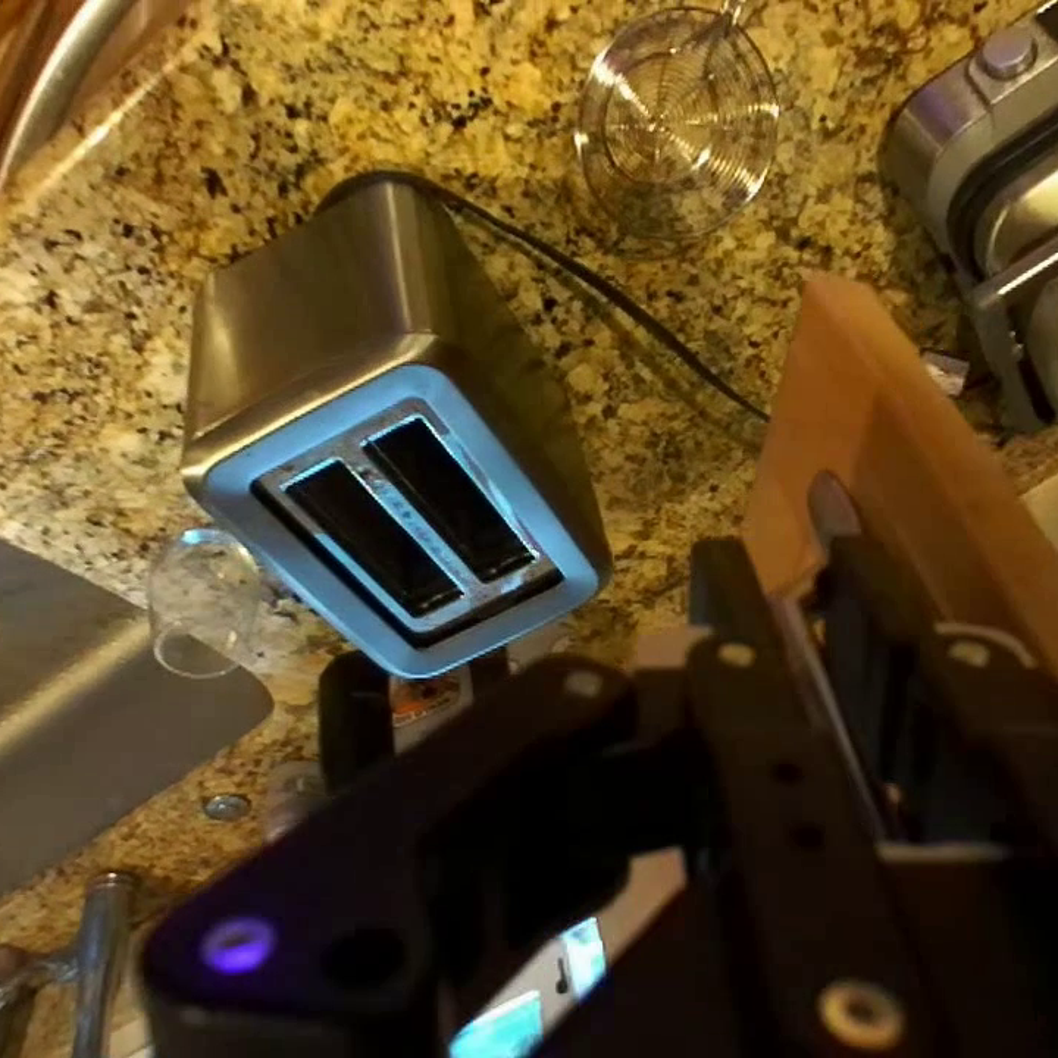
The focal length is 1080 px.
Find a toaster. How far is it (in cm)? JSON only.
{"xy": [385, 460], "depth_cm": 63.1}
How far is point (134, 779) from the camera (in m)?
1.18
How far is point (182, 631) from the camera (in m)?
0.93
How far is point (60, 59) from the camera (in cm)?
71.2
